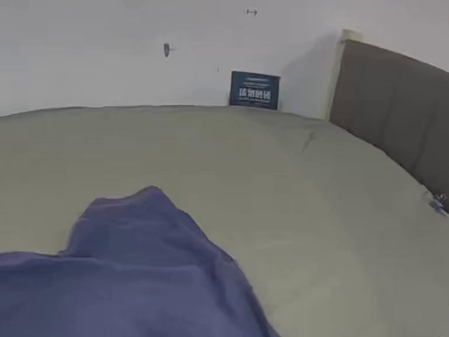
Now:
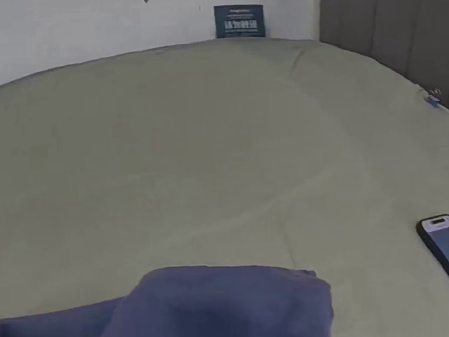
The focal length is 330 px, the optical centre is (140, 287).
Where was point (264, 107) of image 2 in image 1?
[271, 196]
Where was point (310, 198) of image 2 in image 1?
[308, 311]
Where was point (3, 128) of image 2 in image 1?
[2, 167]
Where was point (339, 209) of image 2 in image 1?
[334, 326]
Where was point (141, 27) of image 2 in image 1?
[157, 81]
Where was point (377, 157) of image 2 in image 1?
[376, 267]
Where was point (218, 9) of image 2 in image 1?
[235, 75]
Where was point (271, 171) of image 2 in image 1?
[272, 276]
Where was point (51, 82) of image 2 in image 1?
[59, 123]
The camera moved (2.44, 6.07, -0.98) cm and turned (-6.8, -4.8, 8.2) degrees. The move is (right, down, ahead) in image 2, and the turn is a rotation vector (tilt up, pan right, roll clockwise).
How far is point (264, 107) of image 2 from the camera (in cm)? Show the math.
In image 1: (271, 196)
Lens distortion: too large to triangulate
Estimated depth ≈ 48.8 cm
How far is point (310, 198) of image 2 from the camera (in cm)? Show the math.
In image 1: (308, 311)
Lens distortion: too large to triangulate
Estimated depth ≈ 34.3 cm
